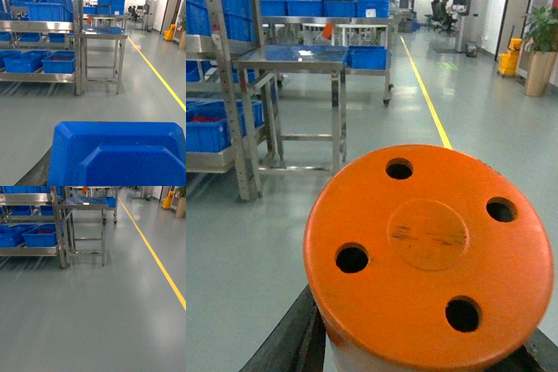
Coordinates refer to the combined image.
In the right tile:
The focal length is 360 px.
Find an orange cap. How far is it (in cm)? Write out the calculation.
Location: (428, 253)
Opposite edges: (306, 231), (552, 287)
Size in the image = sqrt((552 - 306)^2 + (287 - 231)^2) = 252 px
Actual size ≈ 4.6 cm
Depth = focal length * actual size / size in the image = 360 * 4.6 / 252 = 6.6 cm
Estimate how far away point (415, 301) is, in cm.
6.2
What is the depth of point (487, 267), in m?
0.064
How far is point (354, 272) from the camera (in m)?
0.064
